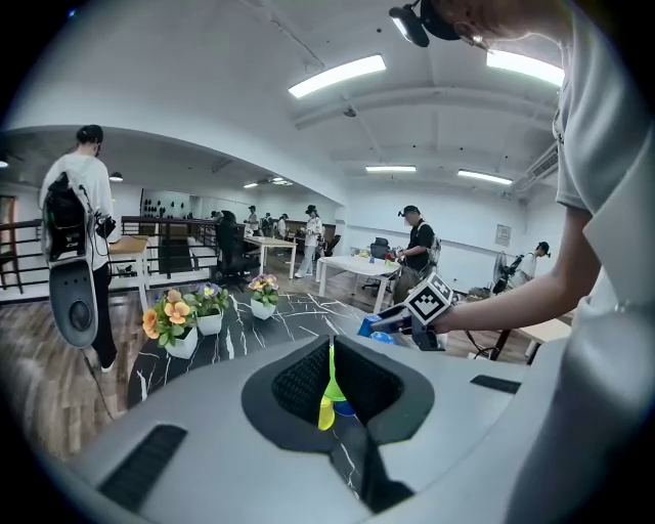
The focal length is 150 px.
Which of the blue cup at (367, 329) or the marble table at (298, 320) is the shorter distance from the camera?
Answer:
blue cup
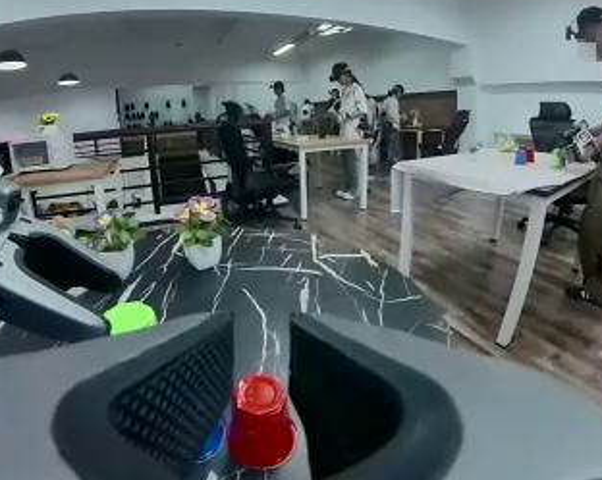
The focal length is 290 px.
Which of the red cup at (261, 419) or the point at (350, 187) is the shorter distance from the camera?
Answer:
red cup at (261, 419)
